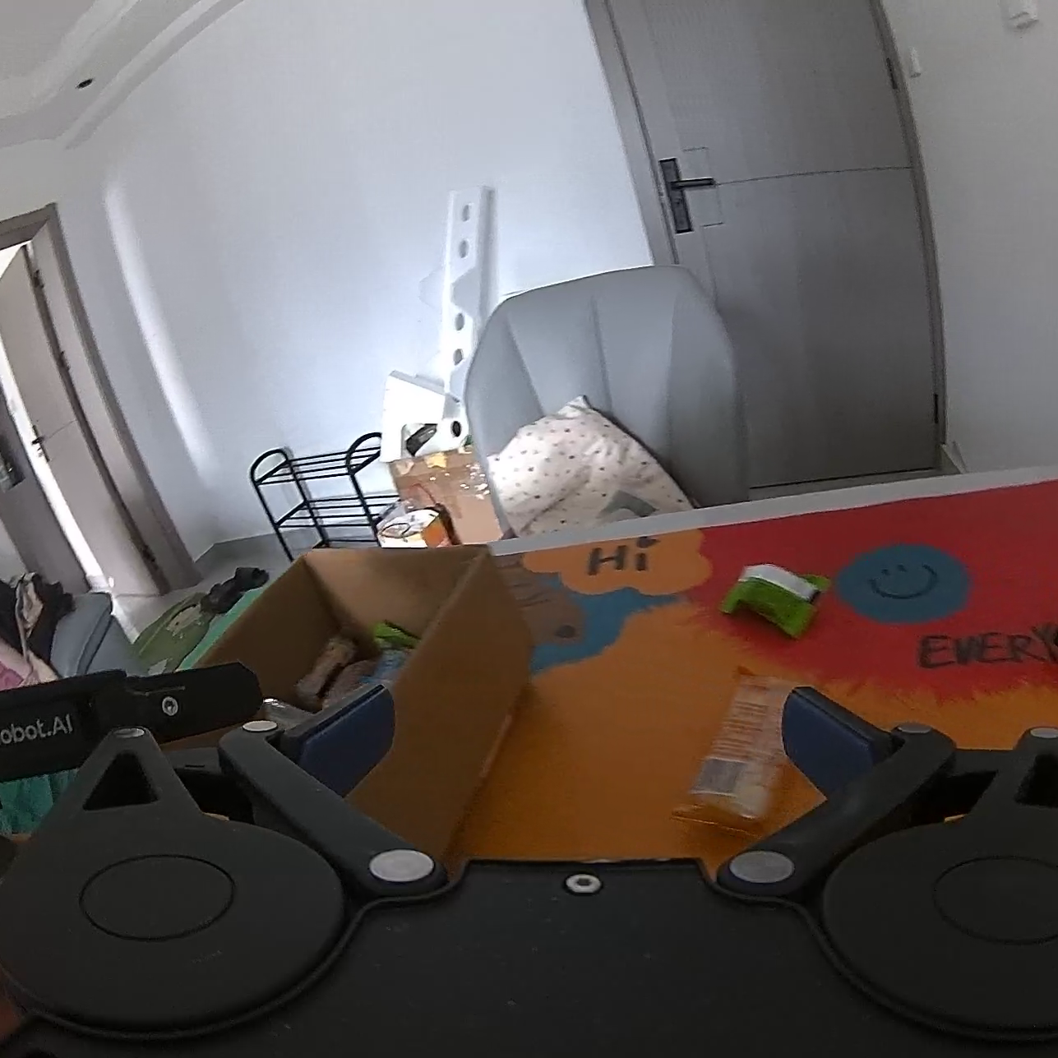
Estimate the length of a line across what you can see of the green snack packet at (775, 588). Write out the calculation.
True size: about 3.5 cm
Edges: (764, 619), (783, 568)
Apparent size = sqrt((783 - 764)^2 + (619 - 568)^2) = 54 px
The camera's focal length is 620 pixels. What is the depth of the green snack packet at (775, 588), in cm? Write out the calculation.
Depth = focal length * true size / apparent size = 620 * 3.5 / 54 = 40.2 cm
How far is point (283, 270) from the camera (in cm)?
195.4
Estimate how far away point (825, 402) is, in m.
1.897
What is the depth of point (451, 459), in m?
1.884
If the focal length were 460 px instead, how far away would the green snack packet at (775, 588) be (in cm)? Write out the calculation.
Depth = focal length * true size / apparent size = 460 * 3.5 / 54 = 29.8 cm
